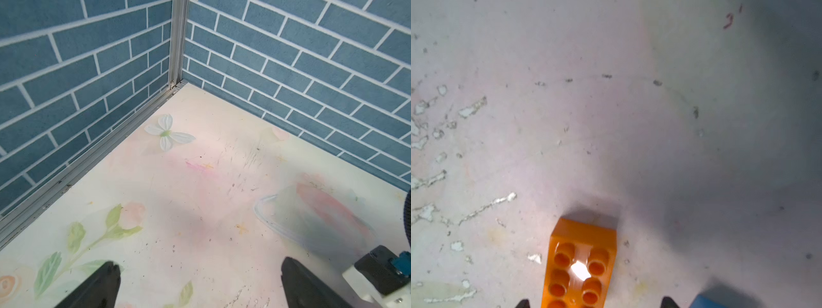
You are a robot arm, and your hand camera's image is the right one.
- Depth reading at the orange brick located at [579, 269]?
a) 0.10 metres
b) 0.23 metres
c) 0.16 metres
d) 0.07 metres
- a
